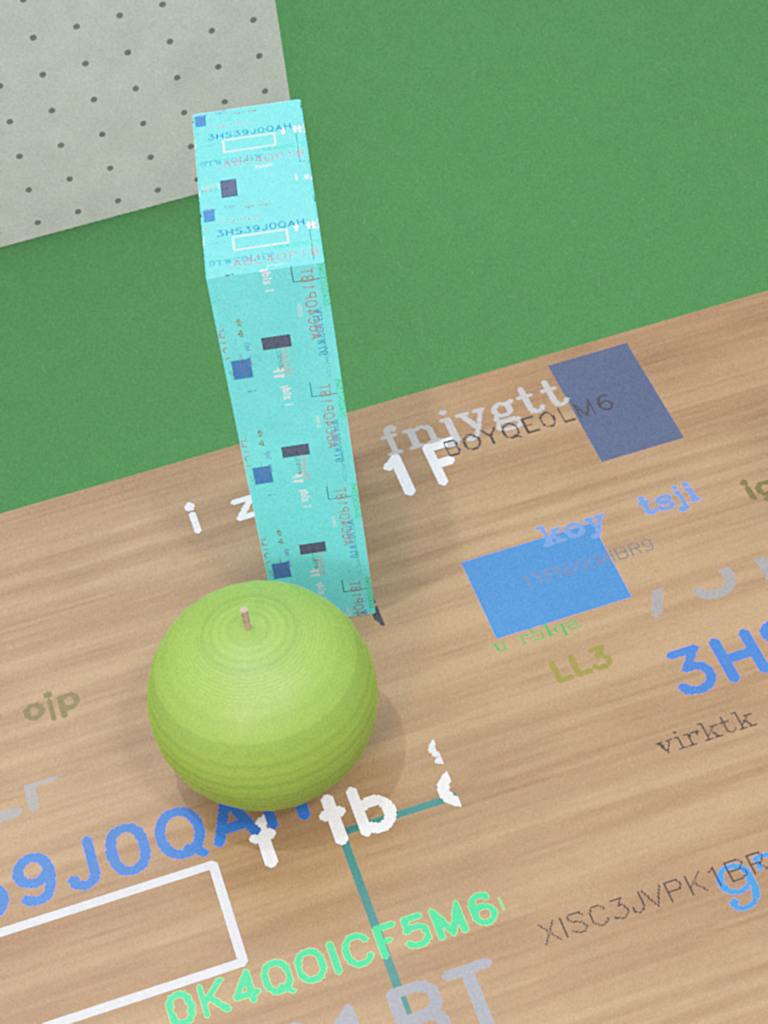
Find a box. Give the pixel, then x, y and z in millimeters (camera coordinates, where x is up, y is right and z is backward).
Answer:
(281,348), at (55, -34, -684)

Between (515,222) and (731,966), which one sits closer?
(731,966)

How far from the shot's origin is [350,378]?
6.683 feet

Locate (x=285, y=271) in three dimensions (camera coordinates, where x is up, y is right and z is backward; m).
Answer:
(0.078, -0.032, -0.660)

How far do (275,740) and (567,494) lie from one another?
0.198 metres

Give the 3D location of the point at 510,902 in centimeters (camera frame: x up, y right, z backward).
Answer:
(-13.4, 4.3, -70.0)

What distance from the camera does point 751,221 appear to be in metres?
2.142

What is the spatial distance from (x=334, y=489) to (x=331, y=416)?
3.7cm

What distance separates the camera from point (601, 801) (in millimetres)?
725

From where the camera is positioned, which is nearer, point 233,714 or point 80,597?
point 233,714

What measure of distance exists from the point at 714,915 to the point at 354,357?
1.405 meters

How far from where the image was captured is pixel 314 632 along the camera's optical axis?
0.697m

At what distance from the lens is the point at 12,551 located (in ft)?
2.727

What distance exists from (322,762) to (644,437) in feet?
0.747

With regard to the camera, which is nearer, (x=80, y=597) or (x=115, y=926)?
(x=115, y=926)

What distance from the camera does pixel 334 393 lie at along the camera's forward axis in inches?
27.65

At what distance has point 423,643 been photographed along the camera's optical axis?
78.0 centimetres

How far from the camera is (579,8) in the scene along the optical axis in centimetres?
242.8
